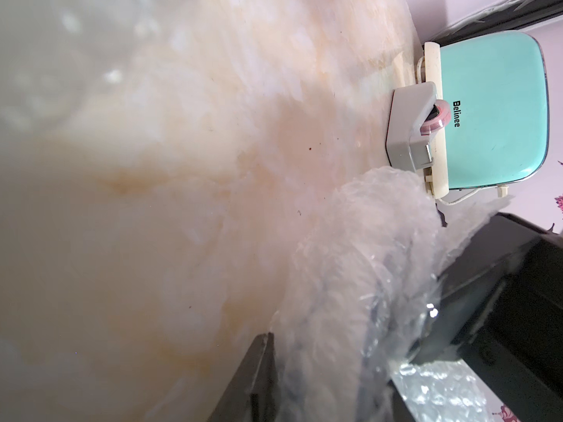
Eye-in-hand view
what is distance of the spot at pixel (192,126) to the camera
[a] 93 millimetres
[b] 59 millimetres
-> [a]
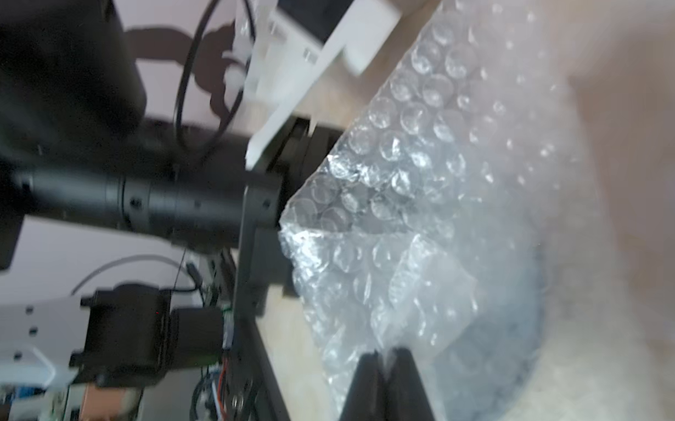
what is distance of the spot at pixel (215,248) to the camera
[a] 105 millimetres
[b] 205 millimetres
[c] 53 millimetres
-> [b]
